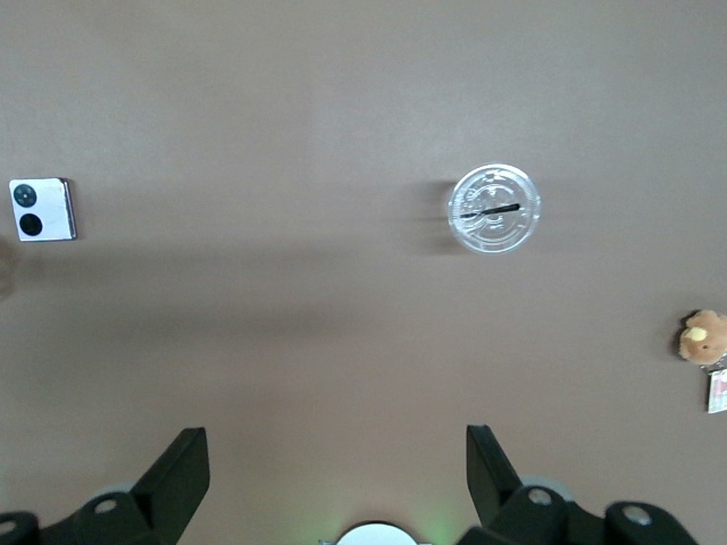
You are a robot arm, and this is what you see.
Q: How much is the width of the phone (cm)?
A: 8.1 cm
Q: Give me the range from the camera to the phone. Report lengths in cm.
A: 60.7 cm
